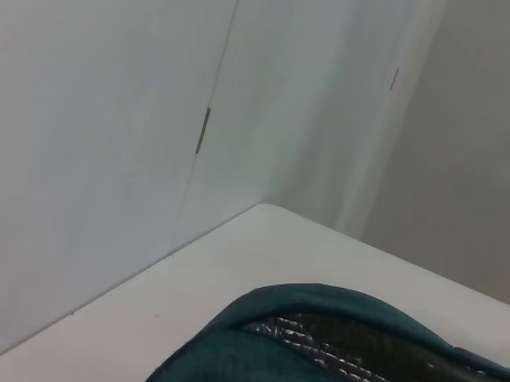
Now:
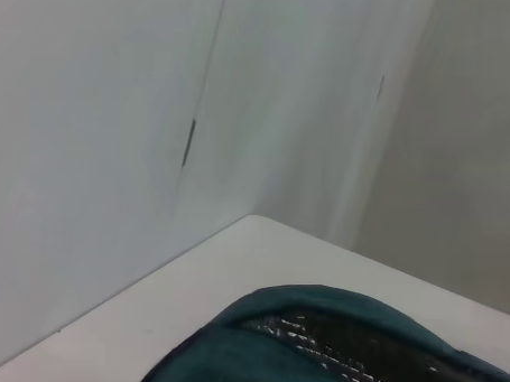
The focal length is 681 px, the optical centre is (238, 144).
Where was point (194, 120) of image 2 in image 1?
[208, 108]
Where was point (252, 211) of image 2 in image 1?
[263, 199]
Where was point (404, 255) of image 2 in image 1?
[411, 247]
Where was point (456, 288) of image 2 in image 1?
[463, 281]
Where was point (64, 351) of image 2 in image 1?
[76, 334]
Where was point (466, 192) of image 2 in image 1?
[476, 185]
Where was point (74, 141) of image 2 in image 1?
[90, 128]
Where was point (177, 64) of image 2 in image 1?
[193, 53]
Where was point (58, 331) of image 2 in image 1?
[70, 314]
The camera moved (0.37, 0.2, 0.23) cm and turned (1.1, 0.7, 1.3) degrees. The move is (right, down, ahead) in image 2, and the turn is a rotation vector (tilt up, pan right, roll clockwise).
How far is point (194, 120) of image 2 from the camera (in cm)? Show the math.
Same point in image 1: (208, 108)
Lens distortion: small
Without the rotation = (208, 108) rotated by (-1.1, -0.7, -1.3) degrees = (199, 122)
Disparity in x = 199 − 194 = 5 px, too small to triangulate
Estimated depth ≈ 57.9 cm
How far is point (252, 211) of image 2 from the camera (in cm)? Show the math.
Same point in image 1: (263, 199)
Lens distortion: small
Without the rotation = (263, 199) rotated by (-1.1, -0.7, -1.3) degrees = (256, 212)
Disparity in x = 256 − 252 = 4 px, too small to triangulate
Estimated depth ≈ 83.2 cm
